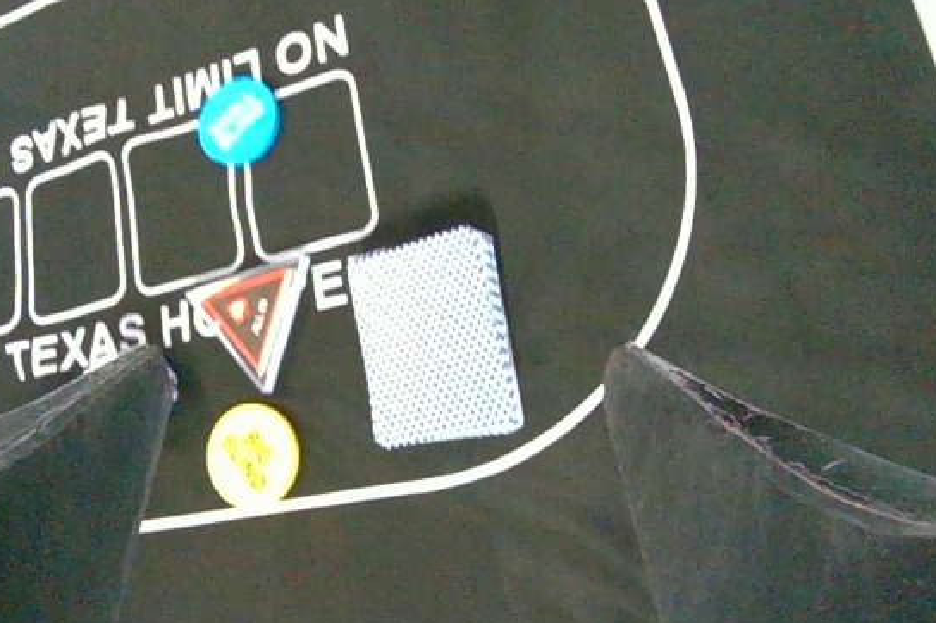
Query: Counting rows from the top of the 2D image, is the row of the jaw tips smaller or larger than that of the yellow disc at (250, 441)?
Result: smaller
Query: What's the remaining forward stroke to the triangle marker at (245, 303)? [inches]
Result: 5.9
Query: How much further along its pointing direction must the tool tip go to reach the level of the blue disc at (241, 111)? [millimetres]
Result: 249
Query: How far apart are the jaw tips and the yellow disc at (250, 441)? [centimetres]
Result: 24.3
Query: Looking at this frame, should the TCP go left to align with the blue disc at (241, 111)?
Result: yes
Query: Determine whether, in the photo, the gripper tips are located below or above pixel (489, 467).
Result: above
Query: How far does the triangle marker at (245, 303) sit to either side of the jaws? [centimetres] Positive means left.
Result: +7.2
